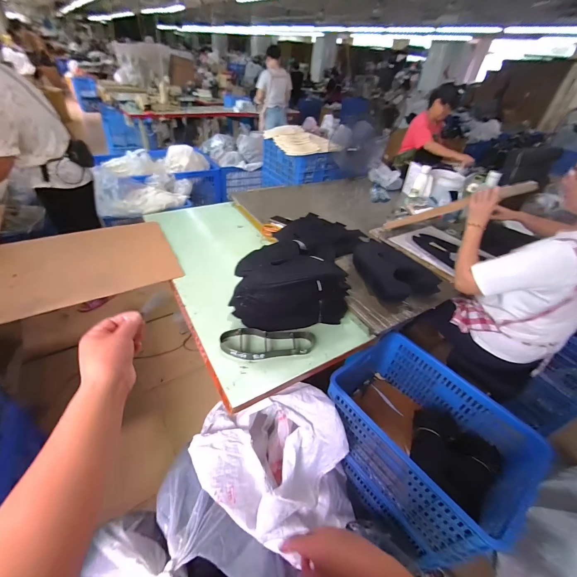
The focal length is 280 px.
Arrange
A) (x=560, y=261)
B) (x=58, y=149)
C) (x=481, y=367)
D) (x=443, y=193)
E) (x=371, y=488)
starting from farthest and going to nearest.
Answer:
1. (x=443, y=193)
2. (x=58, y=149)
3. (x=481, y=367)
4. (x=371, y=488)
5. (x=560, y=261)

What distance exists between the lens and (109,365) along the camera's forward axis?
365 millimetres

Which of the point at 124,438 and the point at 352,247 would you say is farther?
the point at 124,438

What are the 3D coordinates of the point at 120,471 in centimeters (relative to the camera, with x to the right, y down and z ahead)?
(-79.5, 86.3, 134.6)

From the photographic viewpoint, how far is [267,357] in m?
0.85

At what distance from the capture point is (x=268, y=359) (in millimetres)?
848

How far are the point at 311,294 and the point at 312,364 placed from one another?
21.3 centimetres

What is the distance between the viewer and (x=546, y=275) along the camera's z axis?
0.84 m

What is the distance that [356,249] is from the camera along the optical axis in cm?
126.5

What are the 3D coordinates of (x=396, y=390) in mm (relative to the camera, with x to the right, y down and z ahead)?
(473, 448, 1252)

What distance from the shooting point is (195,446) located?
1.00 meters

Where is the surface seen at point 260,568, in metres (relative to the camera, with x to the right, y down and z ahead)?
(-0.081, 0.829, 0.842)

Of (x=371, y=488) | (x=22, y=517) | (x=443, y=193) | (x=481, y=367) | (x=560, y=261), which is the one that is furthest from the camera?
(x=443, y=193)

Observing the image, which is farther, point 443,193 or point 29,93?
point 443,193

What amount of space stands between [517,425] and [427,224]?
1.04 meters

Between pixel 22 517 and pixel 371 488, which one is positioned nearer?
pixel 22 517

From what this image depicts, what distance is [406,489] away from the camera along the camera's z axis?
0.88 metres

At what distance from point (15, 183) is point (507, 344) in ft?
8.56

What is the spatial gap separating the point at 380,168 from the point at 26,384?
244.3 cm

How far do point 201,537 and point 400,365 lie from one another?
919 mm

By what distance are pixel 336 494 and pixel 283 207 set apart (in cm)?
143.6

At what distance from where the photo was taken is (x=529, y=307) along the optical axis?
0.95 metres

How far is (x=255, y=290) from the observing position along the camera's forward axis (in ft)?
2.70
